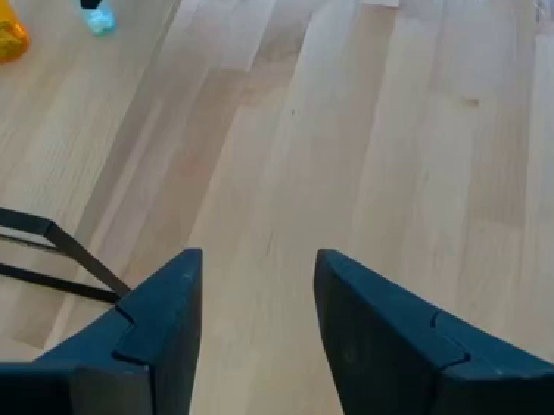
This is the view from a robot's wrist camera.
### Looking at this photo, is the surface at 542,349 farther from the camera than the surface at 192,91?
No

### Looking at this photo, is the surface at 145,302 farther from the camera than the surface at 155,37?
No

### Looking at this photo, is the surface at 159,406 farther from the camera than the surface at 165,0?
No

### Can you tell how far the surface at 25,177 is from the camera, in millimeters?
310 millimeters

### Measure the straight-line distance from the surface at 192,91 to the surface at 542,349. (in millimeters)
401 millimeters

